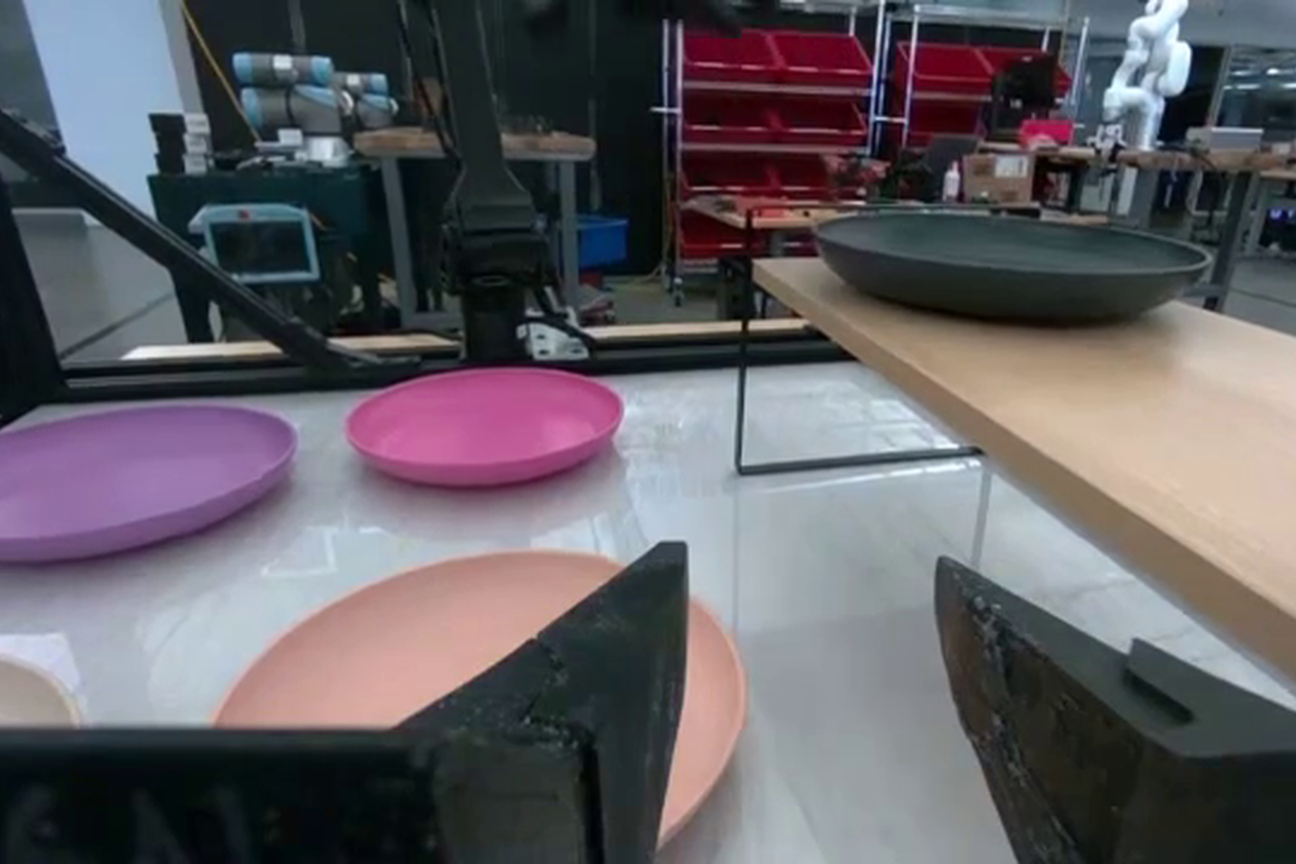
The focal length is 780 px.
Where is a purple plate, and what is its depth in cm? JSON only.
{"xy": [94, 483], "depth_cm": 47.3}
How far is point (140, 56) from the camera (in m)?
3.535
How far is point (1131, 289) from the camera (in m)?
0.328
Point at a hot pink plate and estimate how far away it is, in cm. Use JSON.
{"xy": [490, 428], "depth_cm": 57.6}
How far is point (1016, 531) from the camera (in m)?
0.467
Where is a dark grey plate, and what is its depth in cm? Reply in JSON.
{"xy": [944, 267], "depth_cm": 32.8}
